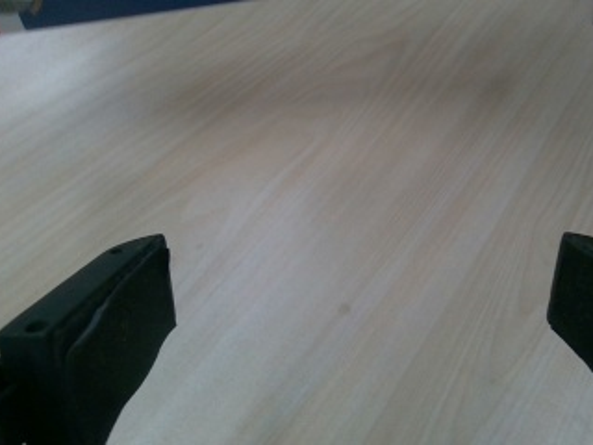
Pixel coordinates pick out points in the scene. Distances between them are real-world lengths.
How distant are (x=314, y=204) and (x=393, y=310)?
0.075 meters

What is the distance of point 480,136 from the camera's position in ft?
0.886

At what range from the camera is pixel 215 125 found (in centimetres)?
25.8

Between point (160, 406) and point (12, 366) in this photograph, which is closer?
point (12, 366)

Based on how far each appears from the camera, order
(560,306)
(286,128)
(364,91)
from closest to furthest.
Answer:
(560,306) < (286,128) < (364,91)

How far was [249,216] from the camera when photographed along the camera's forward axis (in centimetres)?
23.0

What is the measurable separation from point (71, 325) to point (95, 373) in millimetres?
10

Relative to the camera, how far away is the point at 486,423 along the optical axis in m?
0.186

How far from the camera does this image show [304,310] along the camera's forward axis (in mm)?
206

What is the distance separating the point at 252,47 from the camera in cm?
29.3

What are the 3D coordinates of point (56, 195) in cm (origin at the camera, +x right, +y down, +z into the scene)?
(-13.2, -1.5, 22.8)

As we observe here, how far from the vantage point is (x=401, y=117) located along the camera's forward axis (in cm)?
27.2

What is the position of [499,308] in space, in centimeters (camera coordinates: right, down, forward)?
(11.1, 4.7, 21.3)

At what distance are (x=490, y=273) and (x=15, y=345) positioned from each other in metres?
0.223

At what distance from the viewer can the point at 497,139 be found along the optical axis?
0.270m

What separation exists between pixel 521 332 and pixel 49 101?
310mm

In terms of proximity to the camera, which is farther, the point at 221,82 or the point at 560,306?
the point at 221,82

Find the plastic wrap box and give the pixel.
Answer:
(67, 10)
